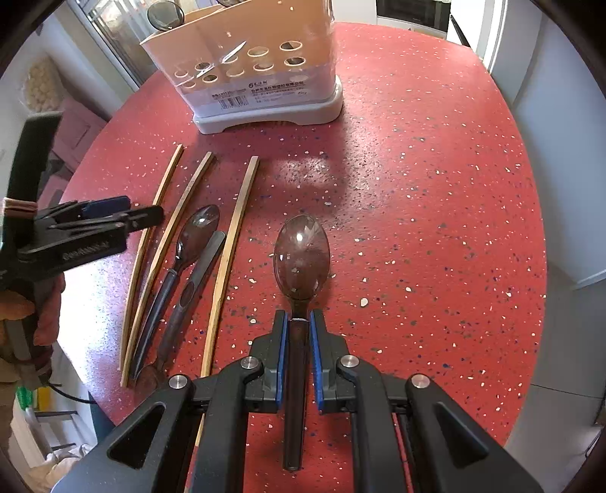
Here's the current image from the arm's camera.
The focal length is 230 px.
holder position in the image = (257, 76)
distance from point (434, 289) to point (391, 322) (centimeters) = 3.6
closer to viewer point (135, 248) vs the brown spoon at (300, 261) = brown spoon at (300, 261)
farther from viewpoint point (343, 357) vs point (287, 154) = point (287, 154)
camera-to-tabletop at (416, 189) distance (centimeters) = 15.2
